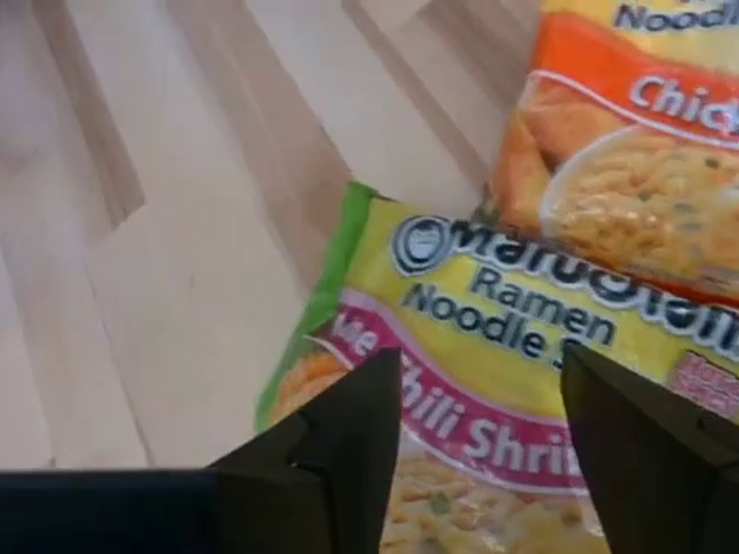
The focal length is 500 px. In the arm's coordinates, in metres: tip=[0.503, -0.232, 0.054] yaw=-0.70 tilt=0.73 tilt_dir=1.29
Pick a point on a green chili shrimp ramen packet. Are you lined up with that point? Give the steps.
Green chili shrimp ramen packet: at (521, 374)
Where the gripper would land if lowered vertically: (504, 375)
Offset right in the picture: about 0.004 m
Offset up in the picture: about 0.000 m
Picture right, in the arm's axes = (cos(yaw), sin(yaw)) = (cos(-0.70), sin(-0.70)) = (0.765, -0.644)
Picture up, in the arm's axes = (-sin(yaw), cos(yaw)) = (0.644, 0.765)
Move = offset right * picture right + offset up * picture up = 0.004 * (0.765, -0.644) + 0.000 * (0.644, 0.765) = (0.003, -0.003) m
New position = tip + move = (0.503, -0.232) + (0.003, -0.003) = (0.506, -0.235) m
Length of the move = sqrt(0.003^2 + (-0.003)^2) = 0.004 m
Lined up (within 0.02 m)? 0.004 < 0.02, so yes
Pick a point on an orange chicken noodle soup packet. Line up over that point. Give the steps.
Orange chicken noodle soup packet: at (733, 170)
Where the gripper would land if lowered vertically: (504, 375)
Offset right in the picture: about 0.058 m
Offset up in the picture: about 0.049 m
Picture right, in the arm's axes = (cos(yaw), sin(yaw)) = (cos(-0.70), sin(-0.70)) = (0.765, -0.644)
Picture up, in the arm's axes = (-sin(yaw), cos(yaw)) = (0.644, 0.765)
Move = offset right * picture right + offset up * picture up = 0.058 * (0.765, -0.644) + 0.049 * (0.644, 0.765) = (0.076, 0.000) m
New position = tip + move = (0.503, -0.232) + (0.076, 0.000) = (0.579, -0.232) m
Length of the move = sqrt(0.076^2 + 0.000^2) = 0.076 m
Lined up before the move (within 0.02 m)? 0.076 >= 0.02, so no
